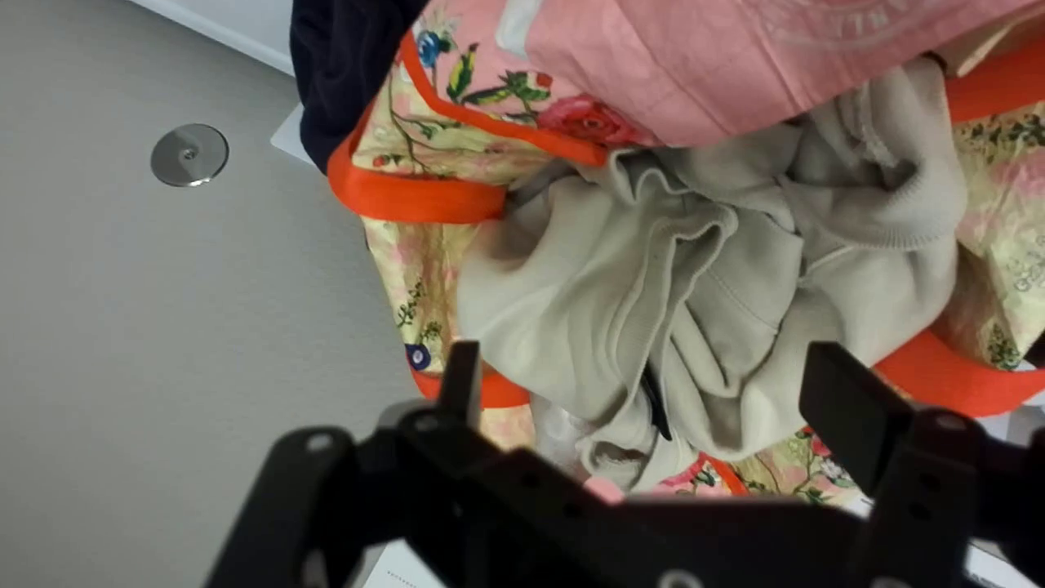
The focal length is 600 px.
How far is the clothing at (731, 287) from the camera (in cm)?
28.2
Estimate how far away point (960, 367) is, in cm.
25.7
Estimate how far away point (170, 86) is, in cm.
84.0
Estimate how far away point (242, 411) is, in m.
0.703
